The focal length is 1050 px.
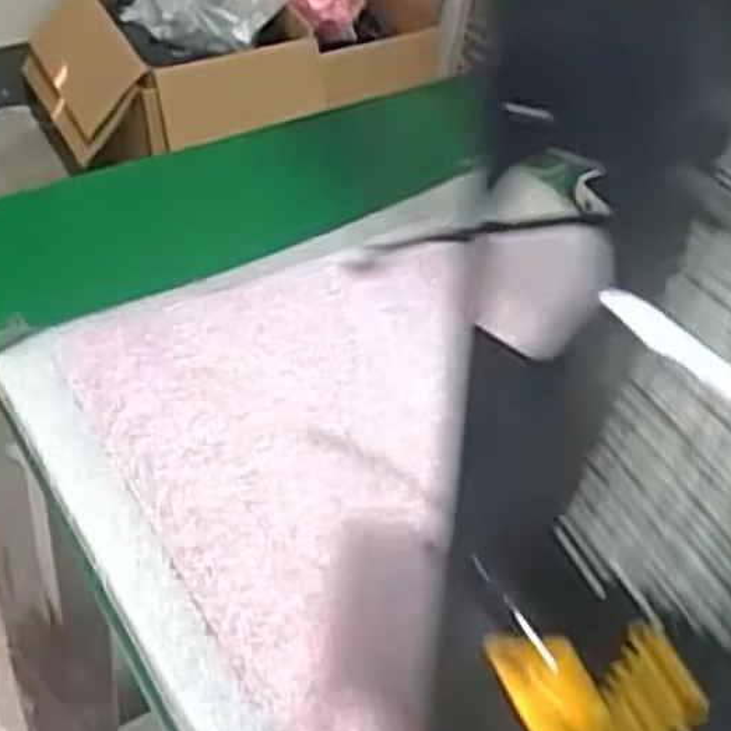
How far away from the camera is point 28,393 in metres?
0.468

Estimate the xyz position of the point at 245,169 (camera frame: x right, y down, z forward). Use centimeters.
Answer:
(-7.3, -11.9, 63.0)

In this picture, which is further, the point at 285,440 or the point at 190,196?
the point at 190,196

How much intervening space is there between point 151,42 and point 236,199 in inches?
47.93

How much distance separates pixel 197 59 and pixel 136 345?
4.500 feet

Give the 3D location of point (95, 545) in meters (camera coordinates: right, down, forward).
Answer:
(-0.110, 0.074, 0.426)

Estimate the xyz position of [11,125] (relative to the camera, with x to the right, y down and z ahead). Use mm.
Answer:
(-642, -437, 1851)

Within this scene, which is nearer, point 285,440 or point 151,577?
point 151,577

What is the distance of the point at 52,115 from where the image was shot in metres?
1.780

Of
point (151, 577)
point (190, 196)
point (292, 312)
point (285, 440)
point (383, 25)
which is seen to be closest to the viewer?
point (151, 577)

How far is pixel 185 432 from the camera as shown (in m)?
0.450

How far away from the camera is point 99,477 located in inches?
17.38

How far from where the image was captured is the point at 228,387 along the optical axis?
47.5cm

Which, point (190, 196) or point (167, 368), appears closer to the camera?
point (167, 368)

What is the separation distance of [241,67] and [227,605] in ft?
4.957

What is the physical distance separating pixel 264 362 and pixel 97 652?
0.462m

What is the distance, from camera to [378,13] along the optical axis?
1.992 m

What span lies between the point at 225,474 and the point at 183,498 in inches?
0.83

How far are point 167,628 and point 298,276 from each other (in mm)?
204

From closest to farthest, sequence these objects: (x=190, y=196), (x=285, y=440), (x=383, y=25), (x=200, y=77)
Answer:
(x=285, y=440)
(x=190, y=196)
(x=200, y=77)
(x=383, y=25)

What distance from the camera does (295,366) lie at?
49.4cm

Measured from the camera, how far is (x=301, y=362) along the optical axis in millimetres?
496

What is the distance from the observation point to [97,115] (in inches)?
69.55
